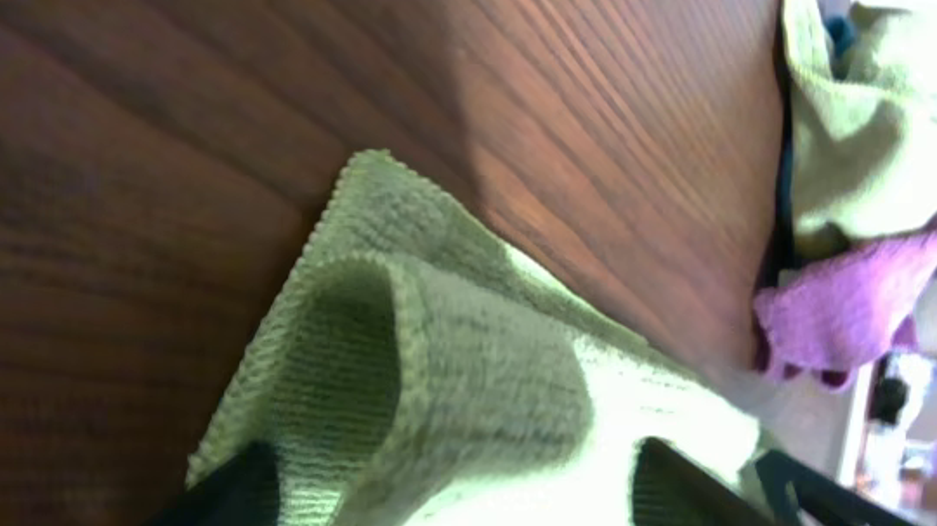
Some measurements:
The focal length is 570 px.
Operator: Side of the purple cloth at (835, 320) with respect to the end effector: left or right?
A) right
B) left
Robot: A) right
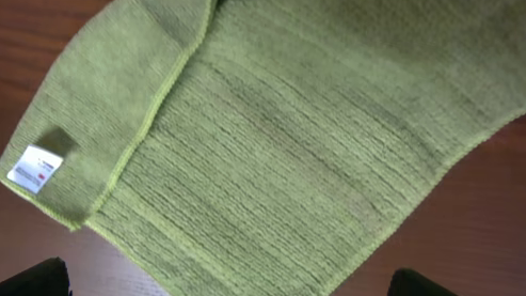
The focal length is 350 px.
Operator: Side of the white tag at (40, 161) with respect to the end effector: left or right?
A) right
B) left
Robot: B) left
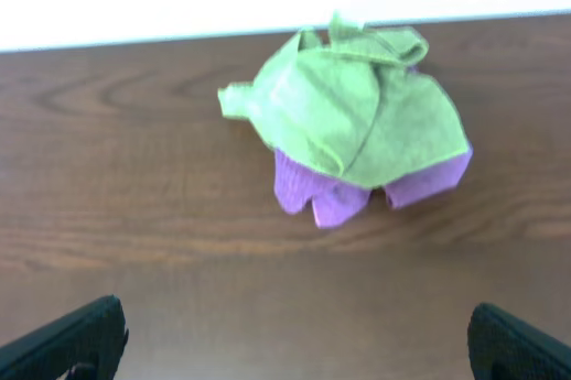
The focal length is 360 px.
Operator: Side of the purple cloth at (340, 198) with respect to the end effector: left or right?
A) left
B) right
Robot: B) right
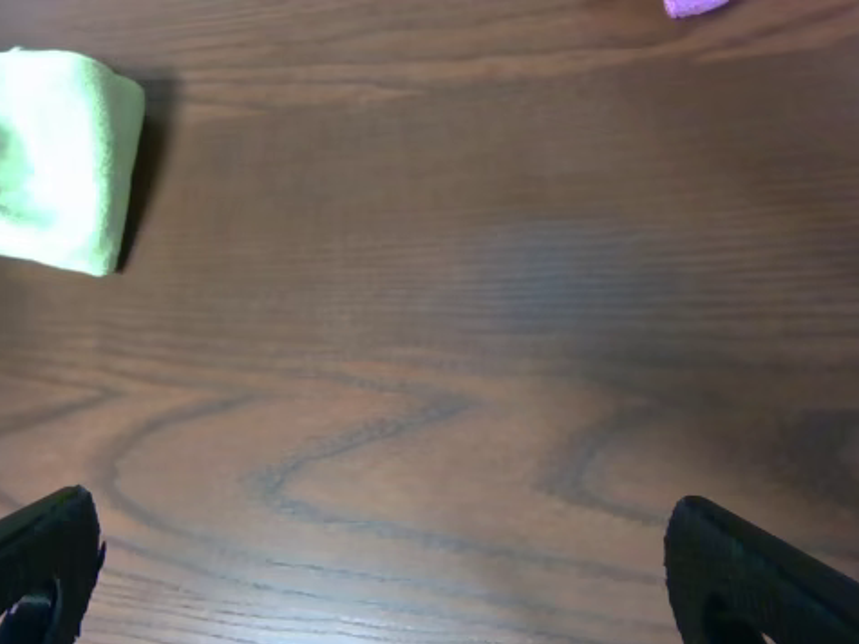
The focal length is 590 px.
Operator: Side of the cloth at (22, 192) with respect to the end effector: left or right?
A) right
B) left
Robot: B) left
